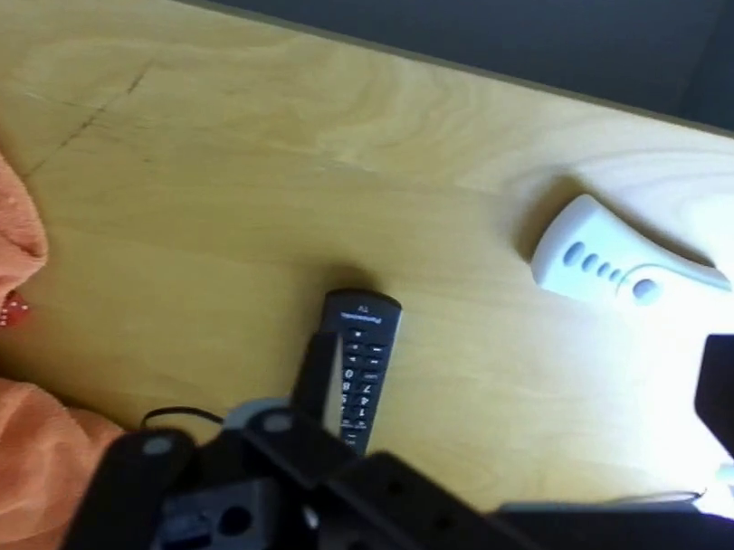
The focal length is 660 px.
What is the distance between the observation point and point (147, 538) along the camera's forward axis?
87mm

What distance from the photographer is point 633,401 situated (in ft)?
1.630

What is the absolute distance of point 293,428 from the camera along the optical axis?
0.370ft

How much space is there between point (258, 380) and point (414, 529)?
1.338 feet

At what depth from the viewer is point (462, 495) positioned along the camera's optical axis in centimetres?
54.3

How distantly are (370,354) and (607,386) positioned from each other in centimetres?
18.7

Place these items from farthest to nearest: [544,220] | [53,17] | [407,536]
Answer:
[544,220] > [53,17] > [407,536]

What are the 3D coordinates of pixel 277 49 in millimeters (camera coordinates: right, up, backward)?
(-48, 122, -365)

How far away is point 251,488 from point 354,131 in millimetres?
302

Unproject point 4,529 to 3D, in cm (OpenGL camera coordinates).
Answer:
(-24.8, -17.5, -46.1)

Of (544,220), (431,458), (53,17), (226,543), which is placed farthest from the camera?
(431,458)

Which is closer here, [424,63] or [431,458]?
[424,63]

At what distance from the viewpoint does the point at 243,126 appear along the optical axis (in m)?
0.386

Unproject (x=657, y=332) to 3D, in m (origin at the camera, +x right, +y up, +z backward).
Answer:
(0.207, -0.041, -0.465)

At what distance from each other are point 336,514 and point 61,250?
383mm

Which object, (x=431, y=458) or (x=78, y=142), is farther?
(x=431, y=458)

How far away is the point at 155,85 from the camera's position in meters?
0.373

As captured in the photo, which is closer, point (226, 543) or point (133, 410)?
point (226, 543)

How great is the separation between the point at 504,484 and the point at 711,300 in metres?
0.218

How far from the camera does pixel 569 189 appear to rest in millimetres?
410

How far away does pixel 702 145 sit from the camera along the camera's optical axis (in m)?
0.397

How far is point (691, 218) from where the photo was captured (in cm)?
42.1

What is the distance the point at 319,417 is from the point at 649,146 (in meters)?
0.343
